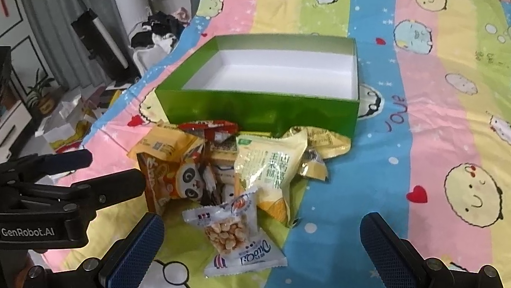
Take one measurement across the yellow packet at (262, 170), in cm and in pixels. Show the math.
Physical span ≈ 5.7 cm
Opposite edges: (234, 165), (293, 177)
Span in pixels = √((293 − 234)² + (177 − 165)²) = 60 px
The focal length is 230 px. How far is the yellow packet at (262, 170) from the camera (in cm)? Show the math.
Distance = focal length × physical span ÷ span in pixels = 230 × 5.7 ÷ 60 = 21.9 cm
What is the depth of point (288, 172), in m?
0.213
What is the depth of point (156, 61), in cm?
65.0
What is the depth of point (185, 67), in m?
0.359
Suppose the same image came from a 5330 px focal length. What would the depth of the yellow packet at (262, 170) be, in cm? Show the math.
Distance = focal length × physical span ÷ span in pixels = 5330 × 5.7 ÷ 60 = 506.4 cm
